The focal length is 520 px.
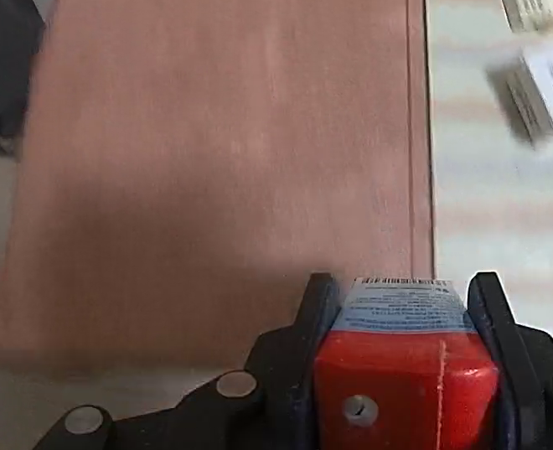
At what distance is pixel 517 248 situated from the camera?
0.845 ft

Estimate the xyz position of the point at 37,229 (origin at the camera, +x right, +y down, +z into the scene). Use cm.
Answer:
(-15.7, 0.7, 31.1)

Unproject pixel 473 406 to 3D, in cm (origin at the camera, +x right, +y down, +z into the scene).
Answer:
(3.0, 3.1, 7.6)

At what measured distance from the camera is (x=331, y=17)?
0.302 meters

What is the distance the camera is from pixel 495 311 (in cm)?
9.3

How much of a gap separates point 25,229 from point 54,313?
0.058 metres

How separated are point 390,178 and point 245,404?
217 mm

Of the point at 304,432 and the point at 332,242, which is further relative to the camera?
the point at 332,242

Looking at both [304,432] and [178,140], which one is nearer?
[304,432]

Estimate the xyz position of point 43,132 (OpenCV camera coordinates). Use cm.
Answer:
(-16.2, -5.6, 32.4)

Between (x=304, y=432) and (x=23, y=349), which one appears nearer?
(x=304, y=432)

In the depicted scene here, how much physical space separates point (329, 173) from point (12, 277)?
221 mm

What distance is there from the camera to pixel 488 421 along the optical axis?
0.076 metres

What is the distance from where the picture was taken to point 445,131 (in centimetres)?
27.6

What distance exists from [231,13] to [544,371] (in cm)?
29.7

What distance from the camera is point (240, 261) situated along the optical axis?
28.4 cm

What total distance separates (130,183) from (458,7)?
0.759ft

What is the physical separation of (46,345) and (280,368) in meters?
0.263

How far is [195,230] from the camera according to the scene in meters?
0.292

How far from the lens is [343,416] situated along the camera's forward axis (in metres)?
0.081

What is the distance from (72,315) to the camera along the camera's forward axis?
0.973 feet
